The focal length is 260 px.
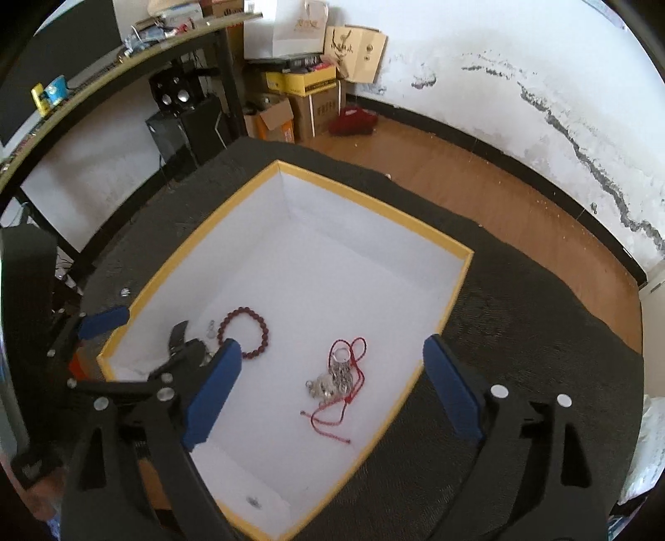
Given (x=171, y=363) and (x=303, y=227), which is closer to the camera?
(x=171, y=363)

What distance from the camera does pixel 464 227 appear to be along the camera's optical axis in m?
0.365

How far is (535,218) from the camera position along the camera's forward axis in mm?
978

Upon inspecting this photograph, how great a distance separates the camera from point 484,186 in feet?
3.514

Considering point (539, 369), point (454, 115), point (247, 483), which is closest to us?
point (247, 483)

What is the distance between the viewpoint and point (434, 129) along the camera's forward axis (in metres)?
1.242

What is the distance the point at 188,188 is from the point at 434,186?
1.008 meters

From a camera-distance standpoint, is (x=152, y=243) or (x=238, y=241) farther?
(x=152, y=243)

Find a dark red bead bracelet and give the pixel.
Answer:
(245,333)

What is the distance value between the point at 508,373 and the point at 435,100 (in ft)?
4.647

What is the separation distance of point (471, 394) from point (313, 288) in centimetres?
25.3

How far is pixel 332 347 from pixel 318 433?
0.320 ft

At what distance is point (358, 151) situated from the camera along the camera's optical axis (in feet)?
3.879

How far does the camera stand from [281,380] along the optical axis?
259 mm

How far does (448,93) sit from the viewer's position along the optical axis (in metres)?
1.017

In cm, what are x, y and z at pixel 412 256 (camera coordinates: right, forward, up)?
(8.4, 26.6, 1.8)

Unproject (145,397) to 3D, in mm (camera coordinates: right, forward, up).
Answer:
(-92, 88, -61)

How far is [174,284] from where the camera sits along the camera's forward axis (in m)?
0.232
